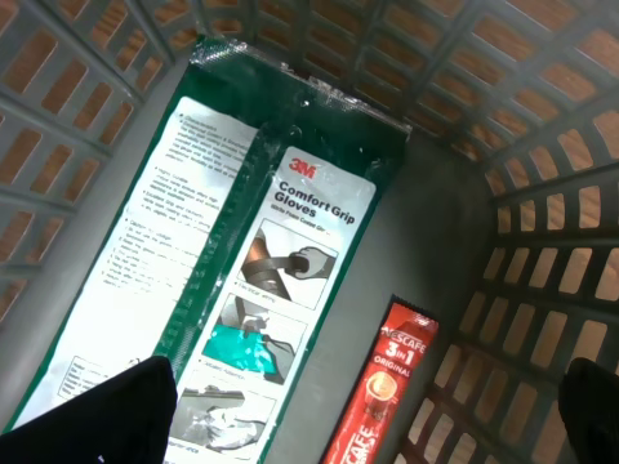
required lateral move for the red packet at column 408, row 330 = right
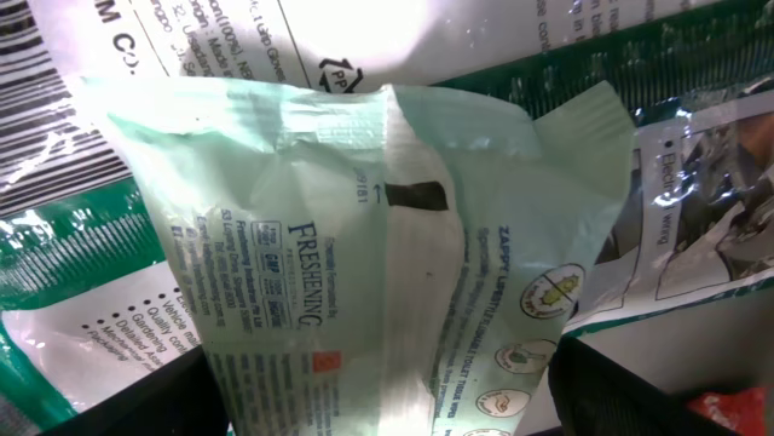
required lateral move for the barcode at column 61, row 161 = left
